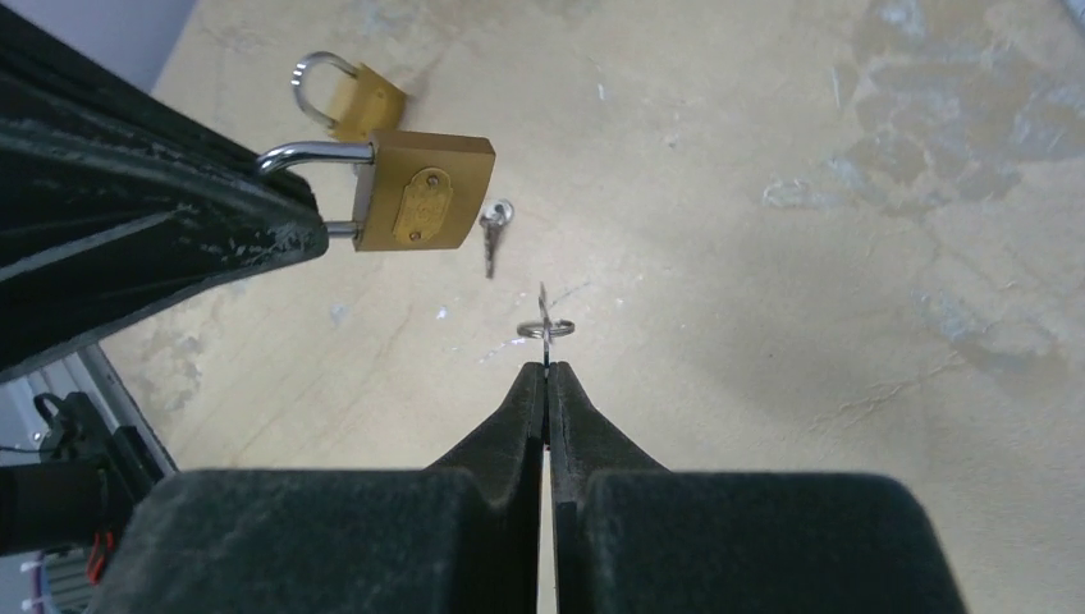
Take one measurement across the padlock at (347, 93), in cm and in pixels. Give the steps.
Real size: about 4.4 cm
Endpoints: (325, 127), (366, 66)
Size in the image = sqrt((366 - 325)^2 + (127 - 66)^2) = 73 px
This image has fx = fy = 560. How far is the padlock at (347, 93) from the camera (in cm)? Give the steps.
Distance = focal length * real size / size in the image = 560 * 4.4 / 73 = 33.8 cm
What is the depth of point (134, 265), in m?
0.116
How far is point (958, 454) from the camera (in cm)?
20.8
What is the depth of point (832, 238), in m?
0.238
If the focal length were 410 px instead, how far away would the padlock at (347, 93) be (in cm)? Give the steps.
Distance = focal length * real size / size in the image = 410 * 4.4 / 73 = 24.7 cm
